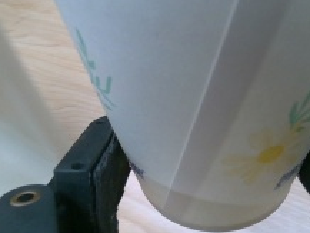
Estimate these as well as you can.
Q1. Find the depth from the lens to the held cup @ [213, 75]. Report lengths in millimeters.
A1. 46

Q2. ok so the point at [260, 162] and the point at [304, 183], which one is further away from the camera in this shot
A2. point at [304, 183]

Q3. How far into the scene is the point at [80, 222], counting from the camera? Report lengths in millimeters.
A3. 71

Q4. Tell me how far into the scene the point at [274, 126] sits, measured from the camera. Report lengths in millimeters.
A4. 54

